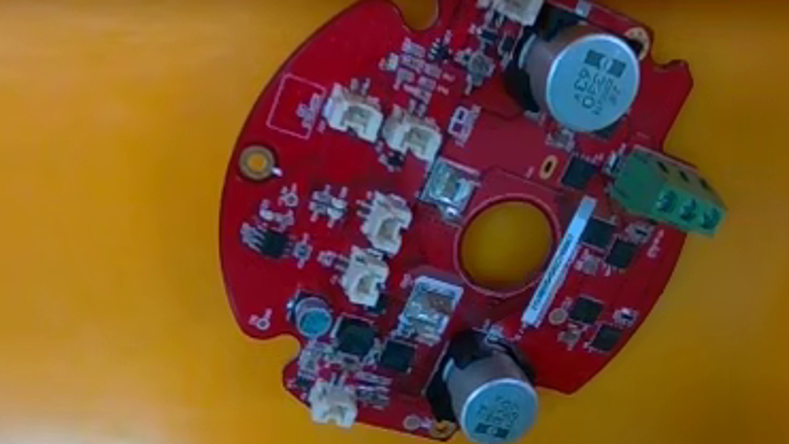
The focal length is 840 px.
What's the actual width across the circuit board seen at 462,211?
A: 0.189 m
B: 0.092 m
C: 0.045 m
B
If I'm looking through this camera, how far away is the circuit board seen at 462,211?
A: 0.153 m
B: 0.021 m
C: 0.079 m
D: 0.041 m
A
